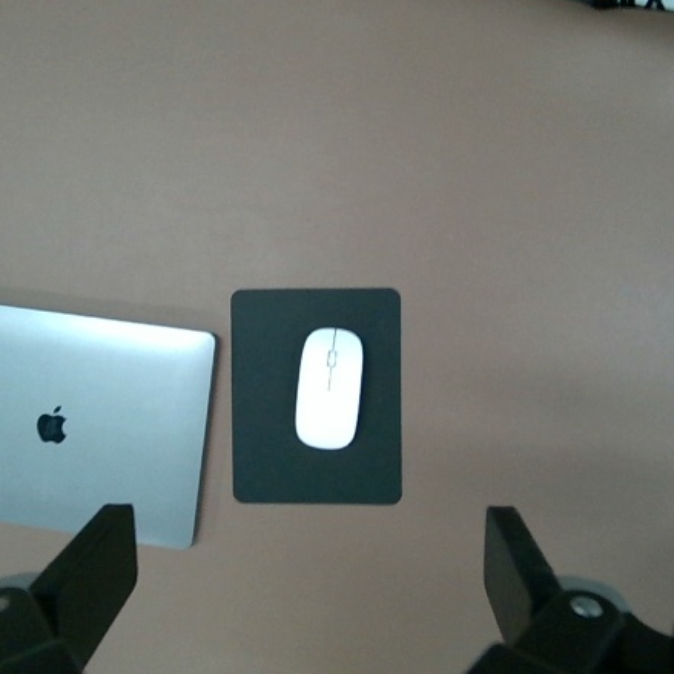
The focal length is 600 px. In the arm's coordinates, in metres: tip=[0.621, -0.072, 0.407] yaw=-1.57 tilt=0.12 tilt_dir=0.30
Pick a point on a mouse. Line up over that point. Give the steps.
Mouse: pixel (330, 370)
Going straight down, the gripper lands at: (352, 389)
Gap right in the image ≈ -0.020 m
Gap up in the image ≈ 0.017 m
Image right, in the arm's axes = (cos(yaw), sin(yaw)) = (cos(-1.57), sin(-1.57)) = (0.001, -1.000)
Image up, in the arm's axes = (-sin(yaw), cos(yaw)) = (1.000, 0.001)
Move = gap right × image right + gap up × image up = -0.020 × (0.001, -1.000) + 0.017 × (1.000, 0.001) = (0.017, 0.020) m
Target = tip + move = (0.621, -0.072) + (0.017, 0.020) = (0.638, -0.052) m
Length of the move = √(0.017² + 0.020²) = 0.026 m
Lined up before moving (within 0.02 m)? 0.026 ≥ 0.02, so no
